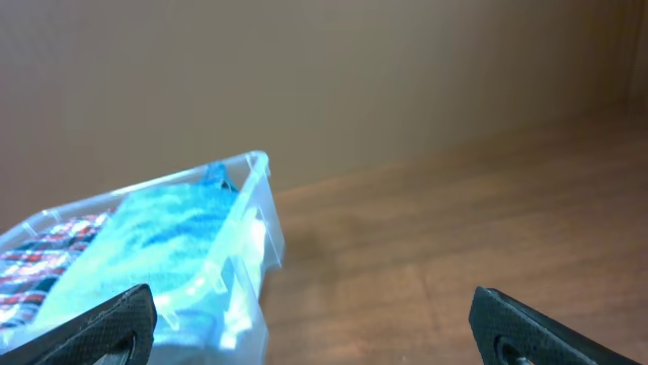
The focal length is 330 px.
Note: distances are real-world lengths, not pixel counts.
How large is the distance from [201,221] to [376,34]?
0.389 meters

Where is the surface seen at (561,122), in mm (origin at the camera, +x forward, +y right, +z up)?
(571, 422, 104)

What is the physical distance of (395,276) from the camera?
1.186 ft

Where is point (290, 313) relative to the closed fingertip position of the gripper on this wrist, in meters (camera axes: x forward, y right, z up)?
(0.262, -0.034, -0.109)

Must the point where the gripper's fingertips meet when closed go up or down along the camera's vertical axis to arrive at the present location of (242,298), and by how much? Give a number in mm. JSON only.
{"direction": "down", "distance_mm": 70}

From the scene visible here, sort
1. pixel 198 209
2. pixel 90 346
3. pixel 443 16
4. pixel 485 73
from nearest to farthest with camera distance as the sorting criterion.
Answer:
pixel 90 346
pixel 198 209
pixel 443 16
pixel 485 73

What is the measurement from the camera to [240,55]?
53.2 cm

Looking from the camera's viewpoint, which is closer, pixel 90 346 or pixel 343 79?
pixel 90 346

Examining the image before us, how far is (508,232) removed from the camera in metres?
0.369

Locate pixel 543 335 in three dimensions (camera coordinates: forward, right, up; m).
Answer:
(0.067, 0.046, -0.032)

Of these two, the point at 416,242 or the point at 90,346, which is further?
the point at 416,242

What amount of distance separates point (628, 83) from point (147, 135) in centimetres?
85.1

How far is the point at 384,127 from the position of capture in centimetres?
59.8

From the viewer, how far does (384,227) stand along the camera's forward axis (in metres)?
0.447

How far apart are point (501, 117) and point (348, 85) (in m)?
0.286

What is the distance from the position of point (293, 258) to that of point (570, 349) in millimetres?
399

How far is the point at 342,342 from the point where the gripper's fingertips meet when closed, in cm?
24.1

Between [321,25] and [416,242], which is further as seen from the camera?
[321,25]

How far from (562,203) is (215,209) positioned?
409mm

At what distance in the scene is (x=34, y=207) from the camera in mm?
658

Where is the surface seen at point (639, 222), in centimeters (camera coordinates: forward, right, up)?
(33.0, 32.2, -4.2)

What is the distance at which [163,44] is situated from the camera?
0.520 meters

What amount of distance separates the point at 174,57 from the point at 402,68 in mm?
374

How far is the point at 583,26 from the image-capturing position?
518 millimetres

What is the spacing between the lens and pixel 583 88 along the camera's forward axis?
0.568m

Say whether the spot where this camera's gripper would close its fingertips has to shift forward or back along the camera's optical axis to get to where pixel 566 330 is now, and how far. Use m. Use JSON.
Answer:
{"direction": "back", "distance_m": 0.027}

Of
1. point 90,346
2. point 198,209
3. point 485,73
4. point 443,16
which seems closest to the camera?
point 90,346
